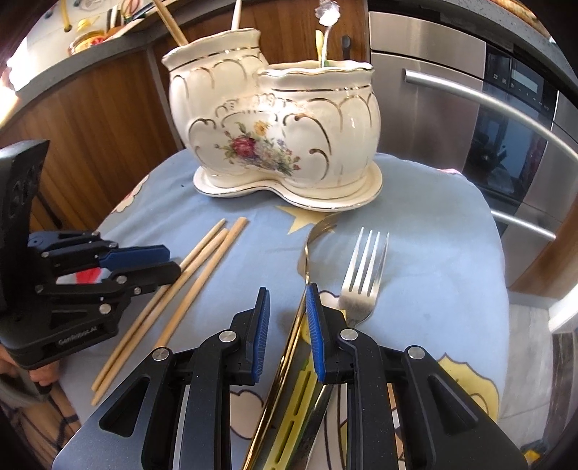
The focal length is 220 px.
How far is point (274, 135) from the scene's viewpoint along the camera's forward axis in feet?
0.442

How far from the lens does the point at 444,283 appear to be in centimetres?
12.8

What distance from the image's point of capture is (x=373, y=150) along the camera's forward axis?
145 millimetres

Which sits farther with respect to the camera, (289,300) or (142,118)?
(142,118)

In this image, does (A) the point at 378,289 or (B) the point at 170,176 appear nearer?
(A) the point at 378,289

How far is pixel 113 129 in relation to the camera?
0.322 m

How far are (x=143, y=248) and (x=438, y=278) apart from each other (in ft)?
0.735

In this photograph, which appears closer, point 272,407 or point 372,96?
point 272,407

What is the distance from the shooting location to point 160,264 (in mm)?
140

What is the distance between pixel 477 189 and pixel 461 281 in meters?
0.153

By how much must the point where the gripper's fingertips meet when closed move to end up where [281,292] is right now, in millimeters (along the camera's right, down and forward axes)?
(-6, -2, 14)

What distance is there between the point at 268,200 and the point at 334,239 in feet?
0.241

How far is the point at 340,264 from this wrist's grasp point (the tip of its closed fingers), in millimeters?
46

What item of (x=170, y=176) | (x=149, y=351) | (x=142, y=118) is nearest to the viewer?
(x=149, y=351)

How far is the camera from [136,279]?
0.402 ft

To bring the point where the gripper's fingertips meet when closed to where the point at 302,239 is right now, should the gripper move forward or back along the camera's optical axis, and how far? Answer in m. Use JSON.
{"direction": "forward", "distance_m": 0.042}

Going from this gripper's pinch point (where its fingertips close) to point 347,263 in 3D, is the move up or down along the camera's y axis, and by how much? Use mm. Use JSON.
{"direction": "up", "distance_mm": 19}

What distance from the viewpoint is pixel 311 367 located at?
0.103 metres

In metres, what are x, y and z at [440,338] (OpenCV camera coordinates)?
(0.094, 0.062, 0.104)

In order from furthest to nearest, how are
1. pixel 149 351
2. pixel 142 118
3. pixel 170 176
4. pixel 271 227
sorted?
pixel 142 118 > pixel 170 176 > pixel 271 227 > pixel 149 351

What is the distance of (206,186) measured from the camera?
0.201 m

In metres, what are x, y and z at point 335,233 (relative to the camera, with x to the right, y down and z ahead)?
(0.036, -0.005, 0.172)

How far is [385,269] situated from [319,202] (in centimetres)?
6.9

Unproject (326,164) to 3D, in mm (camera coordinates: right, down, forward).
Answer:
(24, -48, 136)

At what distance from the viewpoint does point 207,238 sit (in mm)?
178

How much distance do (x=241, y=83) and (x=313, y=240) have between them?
0.129m

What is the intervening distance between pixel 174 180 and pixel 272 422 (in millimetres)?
268
